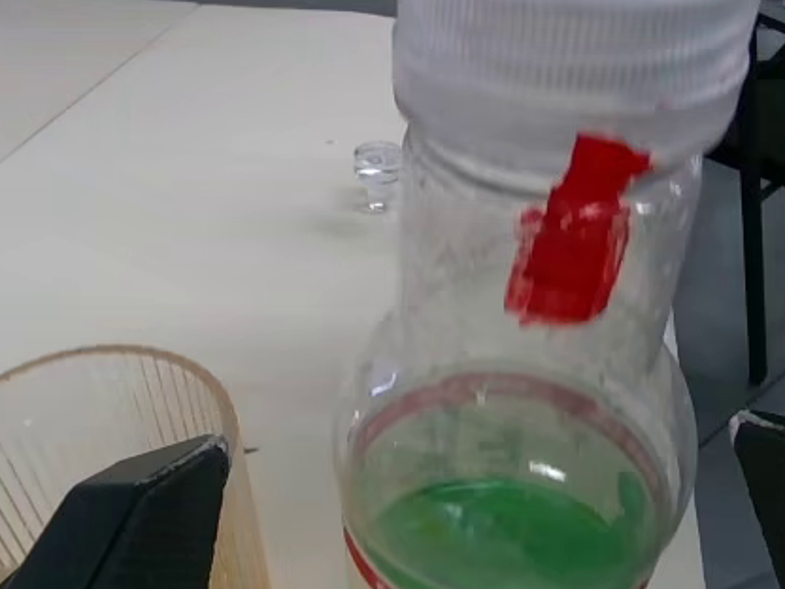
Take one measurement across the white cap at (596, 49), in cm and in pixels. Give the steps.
True size: about 3.5 cm
Endpoints: (395, 49), (746, 49)
Size in pixels = 746 - 395 = 351 px
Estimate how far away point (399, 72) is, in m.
0.08
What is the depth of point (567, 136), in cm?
7.3
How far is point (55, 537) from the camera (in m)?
0.07
